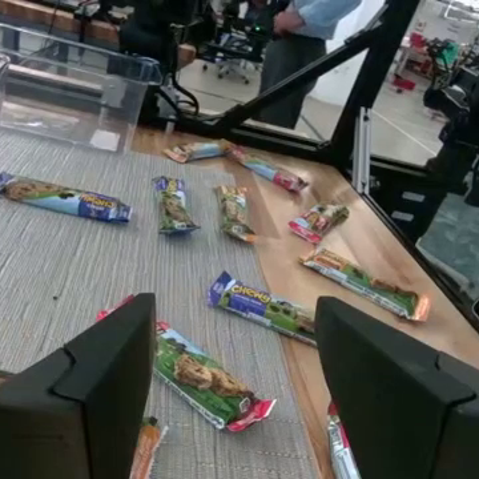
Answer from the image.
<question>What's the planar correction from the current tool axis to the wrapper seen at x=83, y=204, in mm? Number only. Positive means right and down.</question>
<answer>(-131, 53)</answer>
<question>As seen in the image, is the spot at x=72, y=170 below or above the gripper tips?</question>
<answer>above</answer>
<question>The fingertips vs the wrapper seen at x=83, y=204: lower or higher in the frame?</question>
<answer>lower</answer>
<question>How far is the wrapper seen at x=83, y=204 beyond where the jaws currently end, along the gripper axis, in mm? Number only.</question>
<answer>314</answer>
